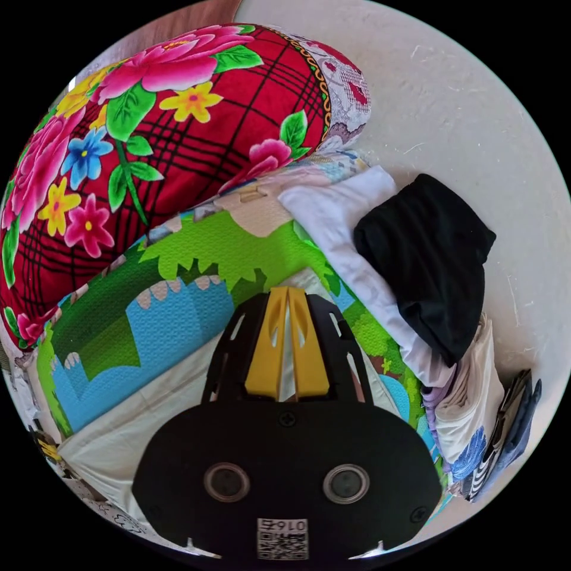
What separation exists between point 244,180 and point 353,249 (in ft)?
0.66

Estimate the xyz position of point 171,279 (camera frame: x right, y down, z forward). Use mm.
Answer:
(-142, -13, 175)

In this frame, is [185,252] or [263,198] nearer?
[185,252]

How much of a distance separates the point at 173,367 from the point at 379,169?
55.6 cm

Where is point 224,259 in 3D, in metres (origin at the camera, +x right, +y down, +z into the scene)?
(-0.081, -0.039, 0.200)

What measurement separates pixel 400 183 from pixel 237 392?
518mm

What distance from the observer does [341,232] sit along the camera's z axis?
238mm

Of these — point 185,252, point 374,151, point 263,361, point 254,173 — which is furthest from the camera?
point 374,151

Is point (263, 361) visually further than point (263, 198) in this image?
No

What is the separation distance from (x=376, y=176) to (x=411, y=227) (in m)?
0.17

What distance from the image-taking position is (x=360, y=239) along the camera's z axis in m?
0.23

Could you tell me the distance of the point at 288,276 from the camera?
21.5 cm

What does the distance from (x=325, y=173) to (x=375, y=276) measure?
0.25 m

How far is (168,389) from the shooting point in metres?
0.14

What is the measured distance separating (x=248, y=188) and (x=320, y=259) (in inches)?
6.63

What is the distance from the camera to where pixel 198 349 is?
0.16 metres

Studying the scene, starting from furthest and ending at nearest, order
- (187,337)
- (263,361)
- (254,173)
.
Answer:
(254,173) > (187,337) > (263,361)

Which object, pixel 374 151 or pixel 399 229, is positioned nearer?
pixel 399 229

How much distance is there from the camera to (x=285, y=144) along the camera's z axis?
195 mm

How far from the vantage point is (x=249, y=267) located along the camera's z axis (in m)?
0.20

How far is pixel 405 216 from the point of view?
26.3 centimetres

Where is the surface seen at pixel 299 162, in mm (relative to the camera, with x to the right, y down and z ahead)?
(24, -272, 295)

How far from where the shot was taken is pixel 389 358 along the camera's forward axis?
0.21 metres
